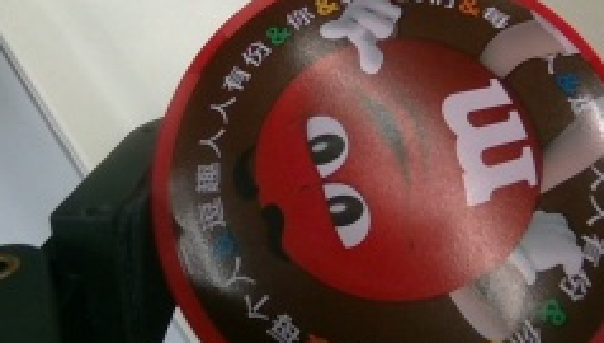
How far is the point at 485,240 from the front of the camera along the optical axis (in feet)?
0.235

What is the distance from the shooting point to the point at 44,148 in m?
0.267

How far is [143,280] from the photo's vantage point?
76 millimetres

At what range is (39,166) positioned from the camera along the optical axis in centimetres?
26.4

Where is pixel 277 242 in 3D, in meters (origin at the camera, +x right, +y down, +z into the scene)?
(-0.003, 0.009, 0.073)

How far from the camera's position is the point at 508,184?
0.240 feet

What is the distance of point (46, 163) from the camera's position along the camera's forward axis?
0.264 meters

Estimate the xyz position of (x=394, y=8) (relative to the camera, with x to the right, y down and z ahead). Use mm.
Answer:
(14, -24, 79)

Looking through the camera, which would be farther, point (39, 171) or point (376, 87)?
point (39, 171)

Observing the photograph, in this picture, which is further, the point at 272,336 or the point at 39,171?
the point at 39,171

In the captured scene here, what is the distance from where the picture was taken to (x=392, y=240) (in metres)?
0.072

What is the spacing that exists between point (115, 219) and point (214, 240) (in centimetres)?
1.2

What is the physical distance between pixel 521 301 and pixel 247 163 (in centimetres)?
4.0

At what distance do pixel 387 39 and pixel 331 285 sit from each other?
3.5 cm

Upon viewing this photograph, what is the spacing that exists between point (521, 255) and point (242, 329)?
3.7 centimetres

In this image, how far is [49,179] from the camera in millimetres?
262

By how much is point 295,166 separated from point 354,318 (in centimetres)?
2.1

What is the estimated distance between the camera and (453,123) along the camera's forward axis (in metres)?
0.075

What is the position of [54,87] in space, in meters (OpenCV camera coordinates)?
(-0.110, -0.038, 0.254)

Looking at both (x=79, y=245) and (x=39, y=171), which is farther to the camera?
(x=39, y=171)

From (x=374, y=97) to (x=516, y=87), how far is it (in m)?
0.020
